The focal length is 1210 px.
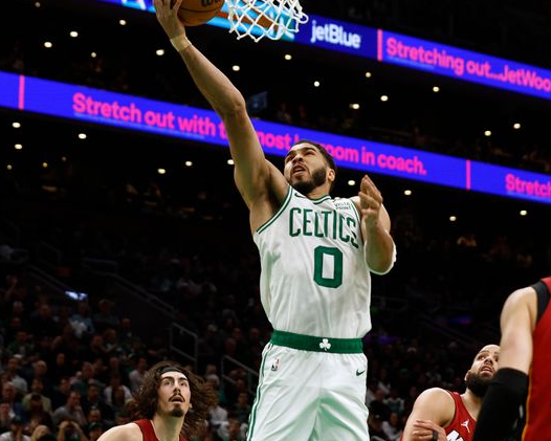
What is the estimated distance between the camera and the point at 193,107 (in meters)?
26.5

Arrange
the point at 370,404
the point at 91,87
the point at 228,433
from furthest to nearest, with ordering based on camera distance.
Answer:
the point at 91,87
the point at 370,404
the point at 228,433

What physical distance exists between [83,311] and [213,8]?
15228 mm

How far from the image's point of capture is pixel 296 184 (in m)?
6.48

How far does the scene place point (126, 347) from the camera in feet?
67.7

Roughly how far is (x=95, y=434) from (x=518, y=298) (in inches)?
457

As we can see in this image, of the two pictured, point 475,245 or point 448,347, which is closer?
point 448,347

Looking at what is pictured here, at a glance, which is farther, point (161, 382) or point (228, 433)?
point (228, 433)

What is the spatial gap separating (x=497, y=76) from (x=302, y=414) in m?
24.6

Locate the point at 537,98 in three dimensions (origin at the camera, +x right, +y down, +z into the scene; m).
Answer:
(6.59, -3.05, 30.32)

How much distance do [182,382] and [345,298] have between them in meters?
1.59

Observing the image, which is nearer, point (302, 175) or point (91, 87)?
point (302, 175)

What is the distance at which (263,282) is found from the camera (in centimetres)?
641

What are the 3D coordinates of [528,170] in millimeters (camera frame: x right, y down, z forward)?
(6592, -1311, 31437)

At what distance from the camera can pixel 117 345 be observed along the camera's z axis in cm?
2002

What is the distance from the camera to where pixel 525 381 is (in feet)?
12.9

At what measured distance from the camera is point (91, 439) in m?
15.0

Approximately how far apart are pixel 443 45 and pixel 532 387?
84.3 ft

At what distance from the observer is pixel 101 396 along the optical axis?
56.4 feet

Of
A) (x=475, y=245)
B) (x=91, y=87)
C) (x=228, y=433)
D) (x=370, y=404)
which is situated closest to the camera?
(x=228, y=433)

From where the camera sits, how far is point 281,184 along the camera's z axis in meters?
6.28

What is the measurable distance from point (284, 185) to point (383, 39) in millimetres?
22258

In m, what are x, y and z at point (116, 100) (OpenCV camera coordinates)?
(-3.31, -2.52, 25.44)
